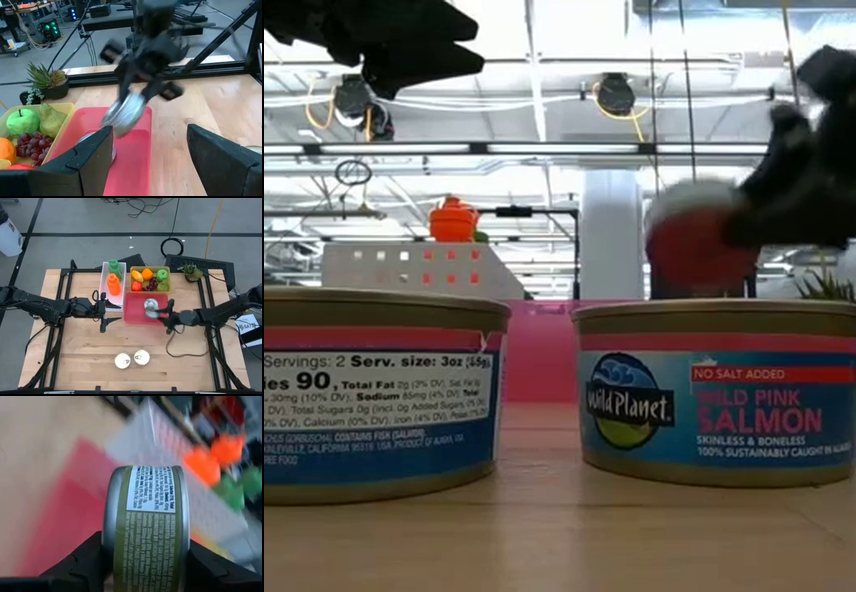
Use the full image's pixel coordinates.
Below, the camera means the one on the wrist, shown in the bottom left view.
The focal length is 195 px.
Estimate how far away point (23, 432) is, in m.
0.280
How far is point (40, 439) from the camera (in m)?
0.300
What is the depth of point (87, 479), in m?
0.328
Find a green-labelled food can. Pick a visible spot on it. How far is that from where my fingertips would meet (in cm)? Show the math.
Where the fingertips would meet: pixel (135, 537), depth ≈ 10.9 cm
Green-labelled food can: pixel (146, 527), depth ≈ 7.9 cm
Forward = object depth - fingertip depth = 7.9 - 10.9 = -3.0 cm
Right of the fingertips ≈ 0.2 cm
Down from the fingertips ≈ -0.9 cm
Straight-line distance = √(forward² + right² + down²) = √((-3.0)² + 0.2² + (-0.9)²) = 3.1 cm
